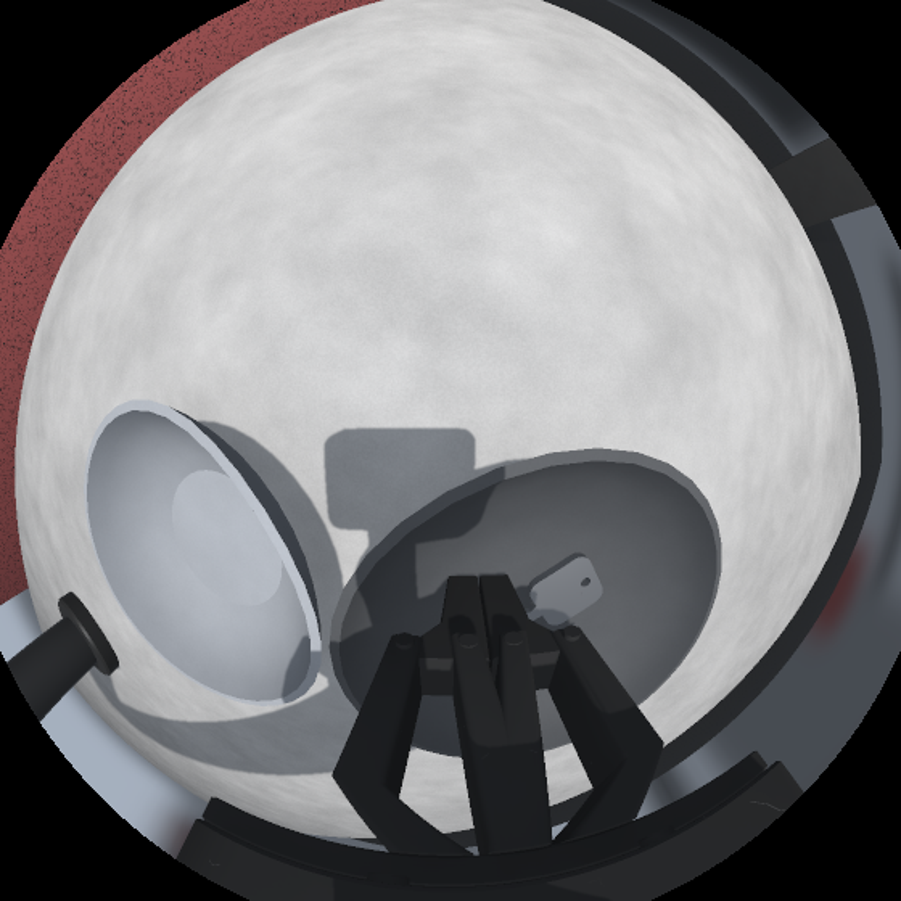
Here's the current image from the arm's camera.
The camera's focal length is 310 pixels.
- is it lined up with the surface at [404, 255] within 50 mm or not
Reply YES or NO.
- NO
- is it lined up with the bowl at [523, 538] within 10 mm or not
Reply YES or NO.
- NO
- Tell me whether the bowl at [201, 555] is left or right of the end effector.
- left
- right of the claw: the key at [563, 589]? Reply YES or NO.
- YES
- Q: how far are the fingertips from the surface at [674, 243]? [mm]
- 167 mm
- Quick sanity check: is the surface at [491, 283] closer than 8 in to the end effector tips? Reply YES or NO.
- YES
